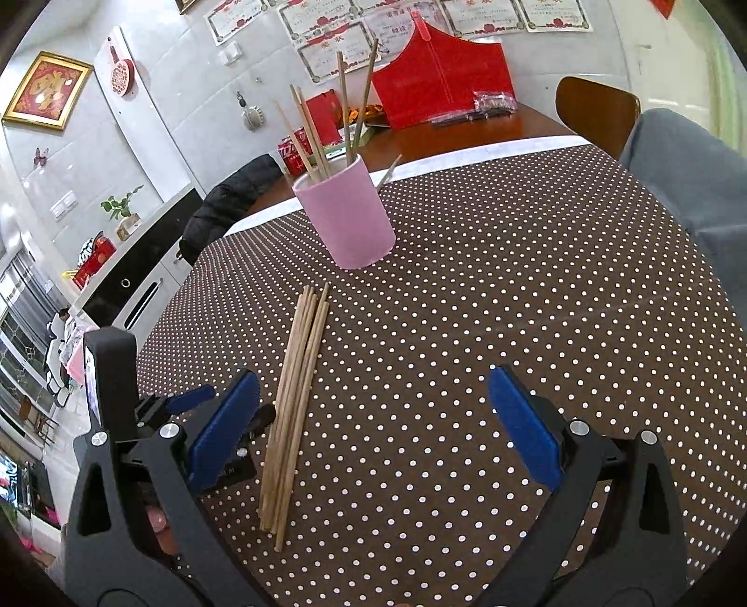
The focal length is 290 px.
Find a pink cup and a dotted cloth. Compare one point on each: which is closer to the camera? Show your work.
Pink cup: at (343, 207), depth ~ 27.8 cm
Dotted cloth: at (543, 264), depth ~ 22.6 cm
Compare the depths: 22.6 < 27.8
Answer: dotted cloth
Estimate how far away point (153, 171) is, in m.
1.17
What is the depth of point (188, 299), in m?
0.46
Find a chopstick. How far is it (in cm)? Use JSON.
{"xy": [346, 121], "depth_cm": 27.0}
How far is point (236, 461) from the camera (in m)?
0.14
